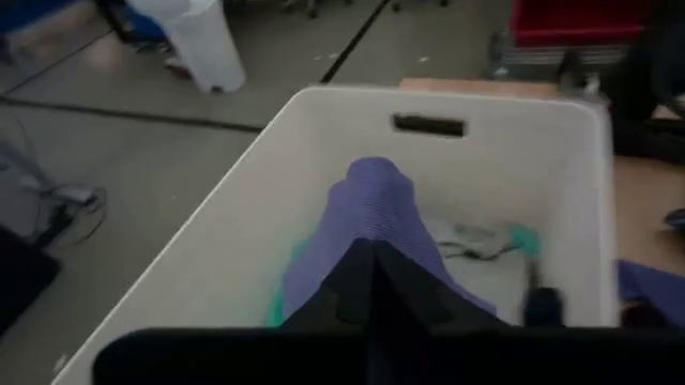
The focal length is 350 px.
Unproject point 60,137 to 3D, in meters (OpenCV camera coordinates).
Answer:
(-2.012, -0.413, 2.421)

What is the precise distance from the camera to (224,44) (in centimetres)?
210.3

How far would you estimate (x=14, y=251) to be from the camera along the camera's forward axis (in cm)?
140.1

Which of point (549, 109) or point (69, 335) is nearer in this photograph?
point (549, 109)

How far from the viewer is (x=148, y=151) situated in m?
2.073

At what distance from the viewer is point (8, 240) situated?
138.4 cm

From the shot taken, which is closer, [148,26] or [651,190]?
[651,190]

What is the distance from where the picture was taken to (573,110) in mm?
287

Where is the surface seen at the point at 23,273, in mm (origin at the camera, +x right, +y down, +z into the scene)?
(-1338, 322, 1425)

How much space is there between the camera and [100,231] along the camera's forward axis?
168.9cm

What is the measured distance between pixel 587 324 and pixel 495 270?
14.3cm

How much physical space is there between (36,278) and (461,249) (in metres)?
1.837

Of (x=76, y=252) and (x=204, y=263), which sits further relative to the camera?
(x=76, y=252)

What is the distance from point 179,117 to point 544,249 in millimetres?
2341

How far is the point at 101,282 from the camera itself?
1.462m

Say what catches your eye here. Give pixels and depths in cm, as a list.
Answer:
- navy garment [369, 219]: 13.3 cm

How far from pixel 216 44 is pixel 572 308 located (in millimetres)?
2269

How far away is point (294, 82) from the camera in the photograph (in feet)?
7.277
